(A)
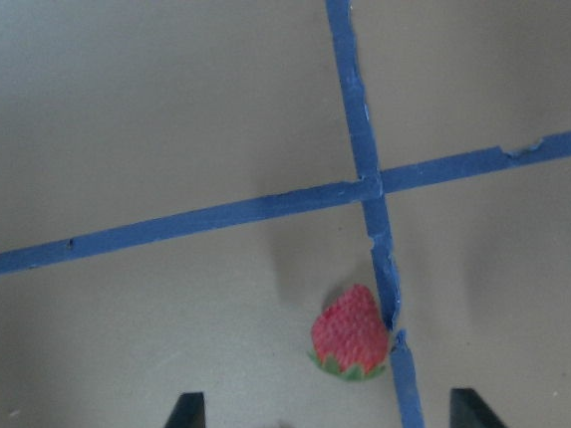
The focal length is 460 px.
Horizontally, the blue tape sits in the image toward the right.
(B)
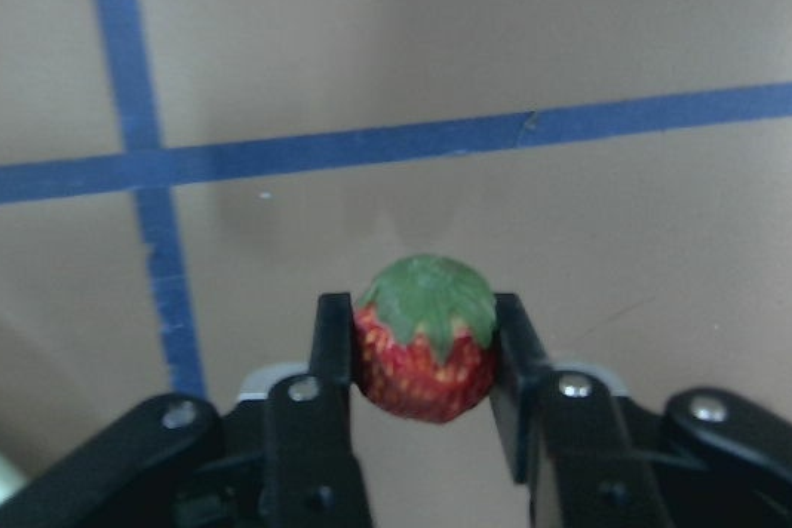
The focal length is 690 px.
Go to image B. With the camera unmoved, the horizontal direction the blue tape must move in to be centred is left.
